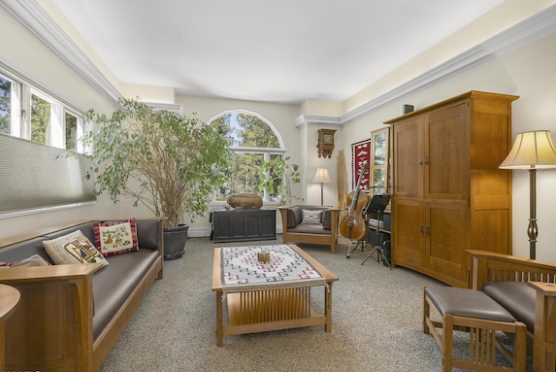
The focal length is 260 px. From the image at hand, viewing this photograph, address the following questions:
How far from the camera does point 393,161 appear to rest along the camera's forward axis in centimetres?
365

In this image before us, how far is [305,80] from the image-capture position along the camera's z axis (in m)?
4.67

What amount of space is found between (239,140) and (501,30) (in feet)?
14.6

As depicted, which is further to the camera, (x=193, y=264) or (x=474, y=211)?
(x=193, y=264)

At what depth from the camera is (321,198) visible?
5.71 meters

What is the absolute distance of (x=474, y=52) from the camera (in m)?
2.95

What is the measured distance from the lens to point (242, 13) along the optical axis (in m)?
2.89

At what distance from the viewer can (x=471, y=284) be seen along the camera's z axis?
2543mm

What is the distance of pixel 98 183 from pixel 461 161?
4.44 meters

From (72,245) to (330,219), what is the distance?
11.3ft

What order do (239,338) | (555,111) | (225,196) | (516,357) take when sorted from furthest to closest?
(225,196)
(555,111)
(239,338)
(516,357)

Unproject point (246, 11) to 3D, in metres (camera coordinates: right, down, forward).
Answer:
(-0.34, -1.90, 2.86)

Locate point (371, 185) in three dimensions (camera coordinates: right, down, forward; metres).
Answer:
(1.69, -0.02, 4.79)

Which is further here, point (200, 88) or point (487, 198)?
point (200, 88)

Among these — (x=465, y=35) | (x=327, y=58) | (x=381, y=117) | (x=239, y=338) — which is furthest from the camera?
(x=381, y=117)

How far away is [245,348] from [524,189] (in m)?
2.93

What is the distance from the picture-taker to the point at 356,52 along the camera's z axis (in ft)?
12.4

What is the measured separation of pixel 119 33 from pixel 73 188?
6.59ft

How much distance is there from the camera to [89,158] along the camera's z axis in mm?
3508

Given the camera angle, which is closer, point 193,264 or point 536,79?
point 536,79

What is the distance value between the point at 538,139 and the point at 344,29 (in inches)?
89.0

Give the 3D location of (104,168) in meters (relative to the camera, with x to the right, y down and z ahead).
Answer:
(-2.69, -0.27, 4.02)

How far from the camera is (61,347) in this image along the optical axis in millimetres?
1257
